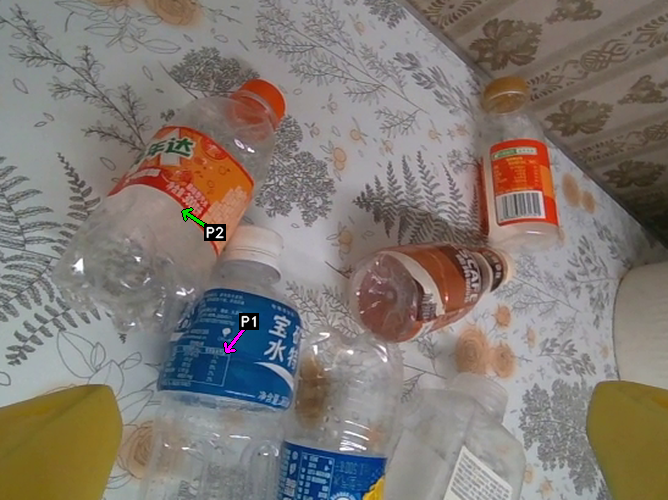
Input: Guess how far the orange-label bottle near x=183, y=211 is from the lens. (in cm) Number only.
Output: 20.6
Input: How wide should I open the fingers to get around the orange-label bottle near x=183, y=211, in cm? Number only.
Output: 5.5
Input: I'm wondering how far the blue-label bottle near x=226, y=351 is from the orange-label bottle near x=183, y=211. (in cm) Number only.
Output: 6.3
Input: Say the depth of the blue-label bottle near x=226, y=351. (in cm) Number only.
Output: 20.4
